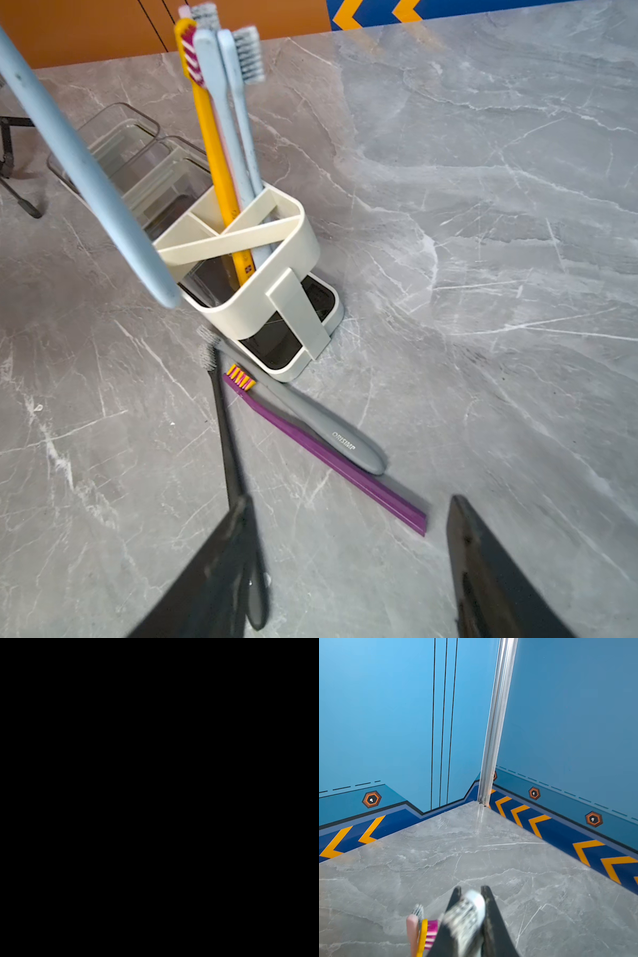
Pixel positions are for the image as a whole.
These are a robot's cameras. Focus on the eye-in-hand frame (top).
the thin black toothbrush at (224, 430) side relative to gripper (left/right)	Left
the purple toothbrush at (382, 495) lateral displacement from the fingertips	Right: 2 centimetres
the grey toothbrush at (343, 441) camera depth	25 centimetres
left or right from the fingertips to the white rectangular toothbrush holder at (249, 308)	Left
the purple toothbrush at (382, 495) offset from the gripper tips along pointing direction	9 centimetres
